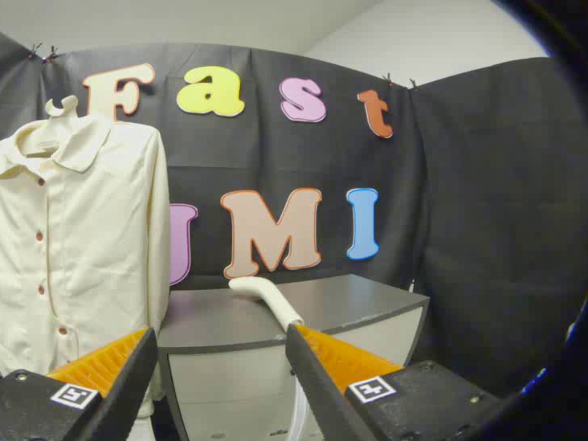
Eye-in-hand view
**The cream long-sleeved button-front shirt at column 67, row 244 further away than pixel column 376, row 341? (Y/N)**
N

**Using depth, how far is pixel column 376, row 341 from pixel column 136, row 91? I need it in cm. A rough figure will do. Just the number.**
104

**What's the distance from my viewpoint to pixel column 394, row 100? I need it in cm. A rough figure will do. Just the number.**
110

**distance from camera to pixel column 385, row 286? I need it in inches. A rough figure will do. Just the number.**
24

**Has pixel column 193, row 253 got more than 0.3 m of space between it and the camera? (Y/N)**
Y

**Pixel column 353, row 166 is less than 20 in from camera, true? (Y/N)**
N

